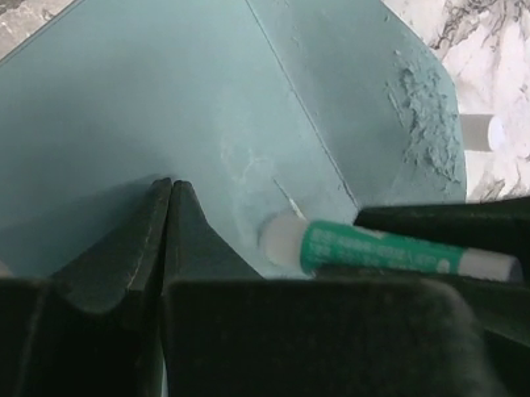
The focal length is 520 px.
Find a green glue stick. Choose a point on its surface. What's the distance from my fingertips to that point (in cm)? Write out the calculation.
Where the fingertips would meet: pixel (170, 192), depth: about 14.9 cm
Green glue stick: pixel (296, 242), depth: about 16.9 cm
Ahead = object depth - fingertip depth = 16.9 - 14.9 = 2.0 cm
Right of the fingertips: about 4.0 cm
Down from the fingertips: about 1.9 cm
Distance = sqrt(ahead^2 + right^2 + down^2) = sqrt(2.0^2 + 4.0^2 + 1.9^2) = 4.9 cm
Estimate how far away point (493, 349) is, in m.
0.122
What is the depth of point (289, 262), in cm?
17.1
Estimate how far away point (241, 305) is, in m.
0.032
